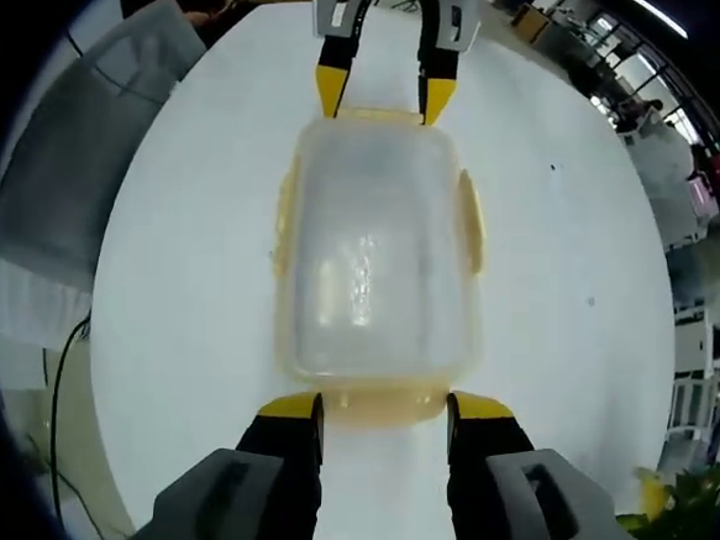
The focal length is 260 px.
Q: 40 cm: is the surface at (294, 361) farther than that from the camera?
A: no
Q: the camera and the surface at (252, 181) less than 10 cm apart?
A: no
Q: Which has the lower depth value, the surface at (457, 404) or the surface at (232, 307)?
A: surface at (457, 404)
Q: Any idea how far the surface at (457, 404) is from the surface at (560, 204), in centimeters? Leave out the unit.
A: 34.5
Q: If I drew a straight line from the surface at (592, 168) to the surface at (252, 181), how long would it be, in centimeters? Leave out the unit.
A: 59.3
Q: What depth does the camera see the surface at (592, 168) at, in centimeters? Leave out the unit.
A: 34.3
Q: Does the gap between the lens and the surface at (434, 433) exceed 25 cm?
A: no
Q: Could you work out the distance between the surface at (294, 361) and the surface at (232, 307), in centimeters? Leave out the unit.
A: 6.7
